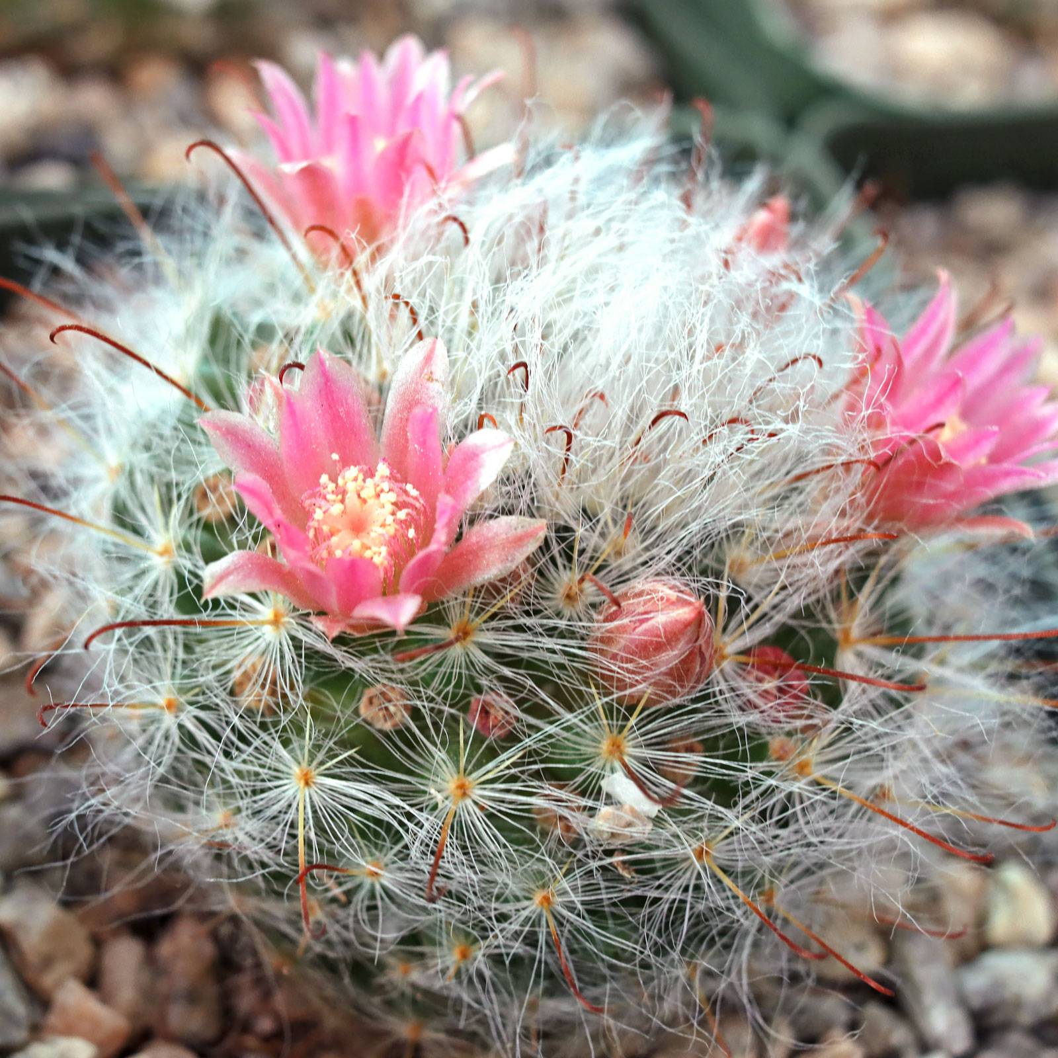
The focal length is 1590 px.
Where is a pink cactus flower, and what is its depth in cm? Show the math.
Location: (365, 498)
Edges: (235, 479), (543, 524)
Size in pixels = √((543 - 235)² + (524 - 479)²) = 311 px
Real size ≈ 1.6 cm
Distance from the camera = focal length · real size / size in pixels = 1590 · 1.6 / 311 = 8.2 cm
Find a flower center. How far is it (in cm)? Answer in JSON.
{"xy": [365, 518], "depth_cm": 8.1}
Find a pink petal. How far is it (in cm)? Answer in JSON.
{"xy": [324, 423], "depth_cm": 8.1}
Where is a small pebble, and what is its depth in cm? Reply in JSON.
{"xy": [188, 983], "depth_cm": 10.1}
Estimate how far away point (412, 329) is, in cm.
8.9
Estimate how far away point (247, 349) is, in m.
0.094
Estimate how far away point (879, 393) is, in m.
0.087
